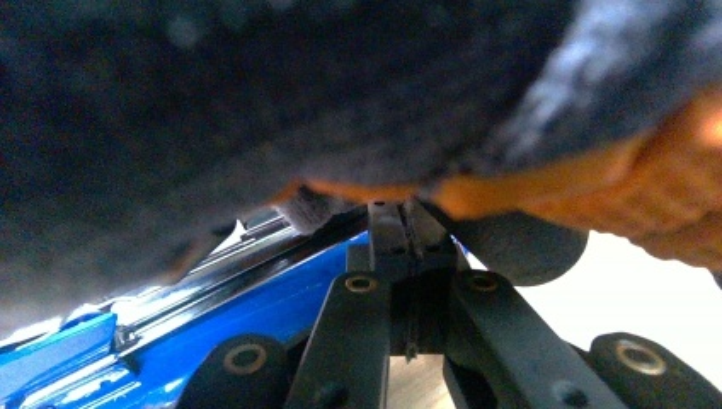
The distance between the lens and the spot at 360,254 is 11.3 cm.
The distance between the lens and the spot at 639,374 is 6.5 cm.
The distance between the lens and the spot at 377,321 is 7.4 cm.
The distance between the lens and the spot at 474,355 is 7.6 cm.
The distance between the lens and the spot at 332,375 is 6.1 cm.
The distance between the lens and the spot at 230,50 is 3.9 cm.
